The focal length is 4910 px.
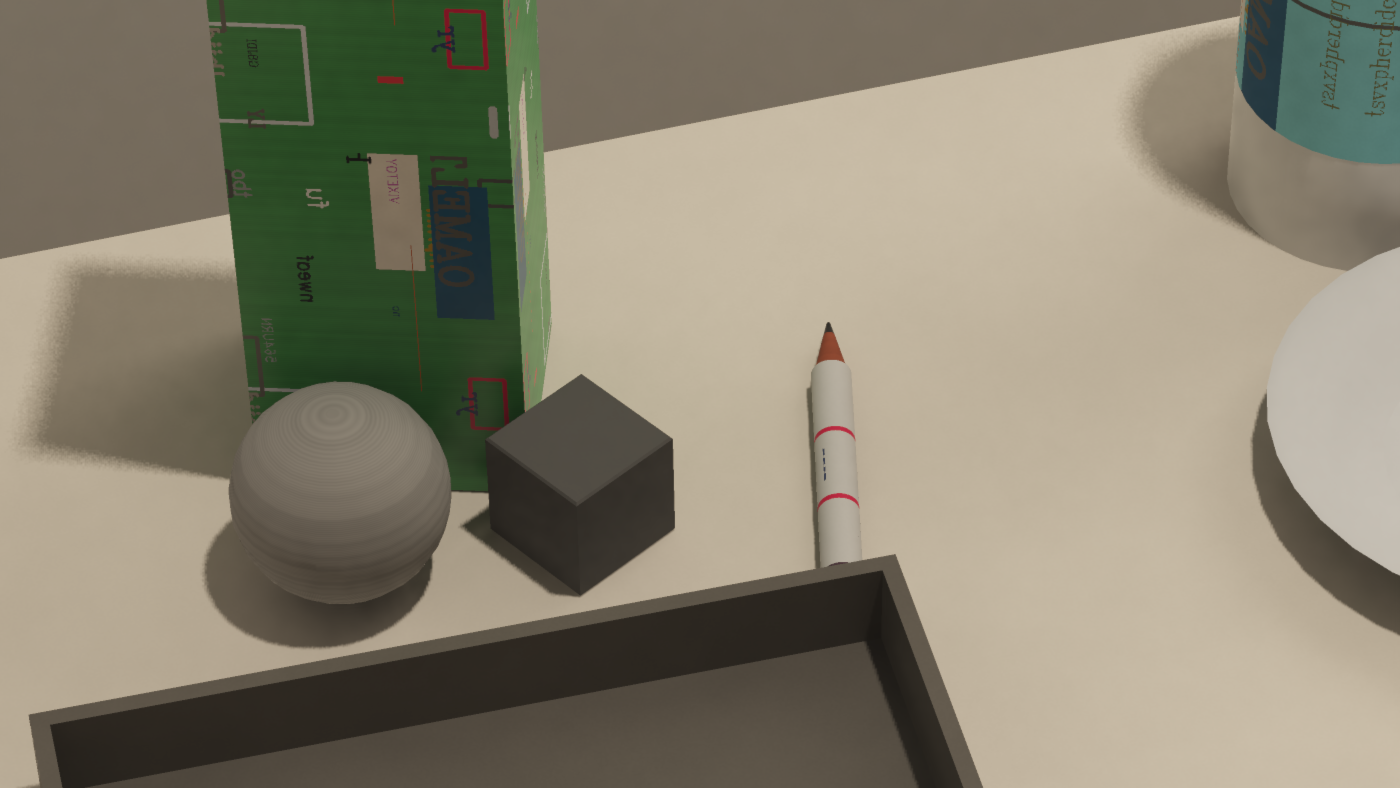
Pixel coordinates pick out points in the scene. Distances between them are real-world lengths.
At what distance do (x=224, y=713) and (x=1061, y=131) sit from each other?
1.063 ft

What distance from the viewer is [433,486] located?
124.1 centimetres

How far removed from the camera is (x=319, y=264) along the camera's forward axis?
4.069 feet

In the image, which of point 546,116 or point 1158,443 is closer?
point 1158,443

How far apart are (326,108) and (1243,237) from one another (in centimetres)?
29.0

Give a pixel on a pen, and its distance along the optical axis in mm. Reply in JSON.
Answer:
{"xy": [835, 456], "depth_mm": 1287}

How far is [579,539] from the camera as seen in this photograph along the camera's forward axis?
125.2 cm

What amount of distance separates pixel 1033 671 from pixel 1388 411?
13.2cm

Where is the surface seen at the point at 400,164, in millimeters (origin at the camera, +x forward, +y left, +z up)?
(1215, 74, 57)

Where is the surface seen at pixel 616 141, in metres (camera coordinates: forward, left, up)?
(1.394, 0.024, 0.072)

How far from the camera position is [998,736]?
1231 millimetres

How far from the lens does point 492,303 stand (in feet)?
4.09

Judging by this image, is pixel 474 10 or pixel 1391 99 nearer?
pixel 474 10

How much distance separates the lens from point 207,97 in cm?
166.1

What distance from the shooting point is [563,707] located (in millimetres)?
1235

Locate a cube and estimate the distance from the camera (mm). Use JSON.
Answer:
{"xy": [580, 484], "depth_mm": 1248}

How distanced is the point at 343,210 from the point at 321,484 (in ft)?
0.23

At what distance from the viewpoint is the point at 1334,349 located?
51.47 inches
